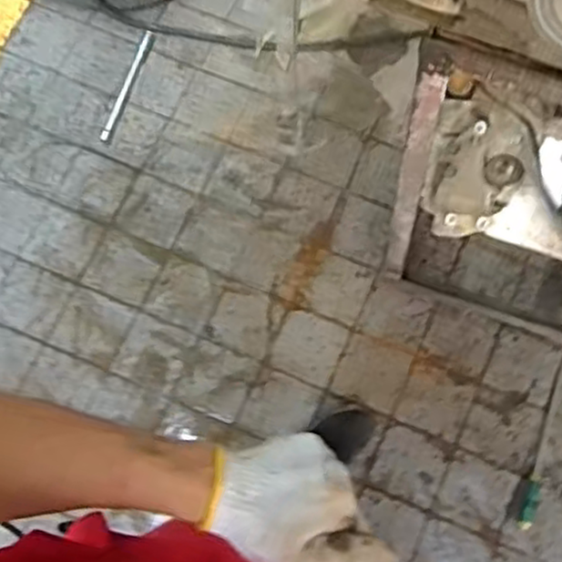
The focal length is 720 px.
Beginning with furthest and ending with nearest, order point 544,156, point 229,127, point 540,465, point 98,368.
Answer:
point 229,127
point 98,368
point 540,465
point 544,156

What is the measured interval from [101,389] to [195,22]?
0.990 m

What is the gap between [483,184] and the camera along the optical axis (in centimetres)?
128.0

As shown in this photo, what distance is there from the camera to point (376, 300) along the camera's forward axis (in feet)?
5.427

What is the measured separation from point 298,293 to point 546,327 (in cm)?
58.1

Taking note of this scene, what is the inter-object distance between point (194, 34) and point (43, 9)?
1.356ft

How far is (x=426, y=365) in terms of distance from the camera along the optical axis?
5.251ft

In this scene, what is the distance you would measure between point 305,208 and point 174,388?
1.734ft

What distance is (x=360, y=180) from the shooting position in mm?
1780

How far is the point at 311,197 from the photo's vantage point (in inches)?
69.70

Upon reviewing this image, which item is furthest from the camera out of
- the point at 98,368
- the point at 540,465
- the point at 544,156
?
the point at 98,368

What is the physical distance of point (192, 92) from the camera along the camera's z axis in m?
1.887

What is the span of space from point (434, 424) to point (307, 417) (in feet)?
0.934

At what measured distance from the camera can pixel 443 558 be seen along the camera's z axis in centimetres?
145.5

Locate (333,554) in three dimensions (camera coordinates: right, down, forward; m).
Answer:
(0.036, 0.190, 0.487)

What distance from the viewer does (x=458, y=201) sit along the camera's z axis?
1269mm

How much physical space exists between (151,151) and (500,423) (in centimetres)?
106.1

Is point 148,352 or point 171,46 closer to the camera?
point 148,352

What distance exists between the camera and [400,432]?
5.110 ft

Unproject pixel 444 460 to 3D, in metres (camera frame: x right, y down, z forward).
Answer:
(0.356, 0.392, 1.527)

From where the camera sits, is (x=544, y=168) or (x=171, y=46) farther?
(x=171, y=46)

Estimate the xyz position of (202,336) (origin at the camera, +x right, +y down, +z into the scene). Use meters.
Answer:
(-0.178, 0.129, 1.670)

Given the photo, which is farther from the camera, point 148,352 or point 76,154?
point 76,154
